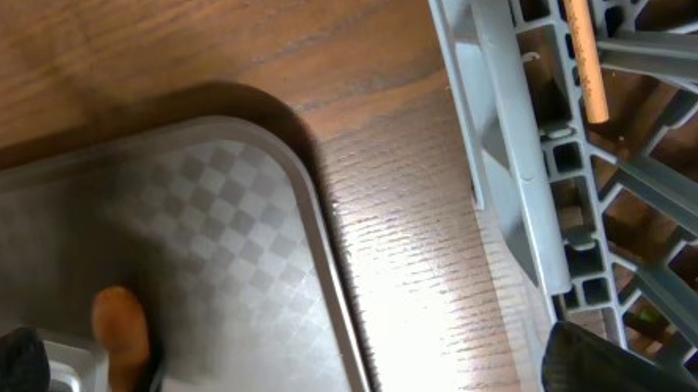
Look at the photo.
the point at <185, 125> camera depth: 9.9 inches
distance camera to the point at <594, 46>: 8.4 inches
Euclidean distance the point at <326, 120> to the point at <594, 46>: 4.6 inches
viewer distance to the point at <579, 35>: 8.4 inches
point-to-point distance the point at <73, 96>–the point at <185, 125>: 2.7 inches
lens-to-point at <73, 96> distance: 10.1 inches
